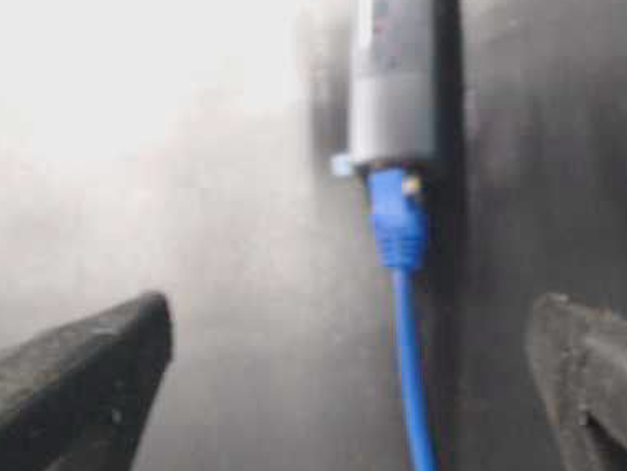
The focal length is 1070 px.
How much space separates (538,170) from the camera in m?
0.282

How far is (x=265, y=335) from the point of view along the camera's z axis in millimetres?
279

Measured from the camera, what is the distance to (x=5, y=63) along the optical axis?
325 millimetres

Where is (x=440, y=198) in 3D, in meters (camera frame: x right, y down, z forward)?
(0.034, -0.010, 0.284)

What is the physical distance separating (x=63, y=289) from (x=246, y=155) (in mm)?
62

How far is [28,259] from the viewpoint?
29.9 cm

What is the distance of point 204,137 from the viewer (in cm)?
30.4

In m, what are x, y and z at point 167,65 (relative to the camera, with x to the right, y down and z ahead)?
(-0.042, -0.049, 0.315)

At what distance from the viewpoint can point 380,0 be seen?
273 mm

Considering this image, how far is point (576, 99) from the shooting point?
0.288m

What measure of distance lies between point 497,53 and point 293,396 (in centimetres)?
11.0

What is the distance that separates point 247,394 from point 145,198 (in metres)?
0.065

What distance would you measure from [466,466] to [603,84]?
110 millimetres

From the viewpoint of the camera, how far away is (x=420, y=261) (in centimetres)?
26.9

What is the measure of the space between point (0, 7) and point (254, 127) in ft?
0.307

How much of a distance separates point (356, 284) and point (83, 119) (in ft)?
0.316

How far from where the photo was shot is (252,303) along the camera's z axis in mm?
283

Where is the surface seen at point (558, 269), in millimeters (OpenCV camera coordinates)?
(63, 9, 271)
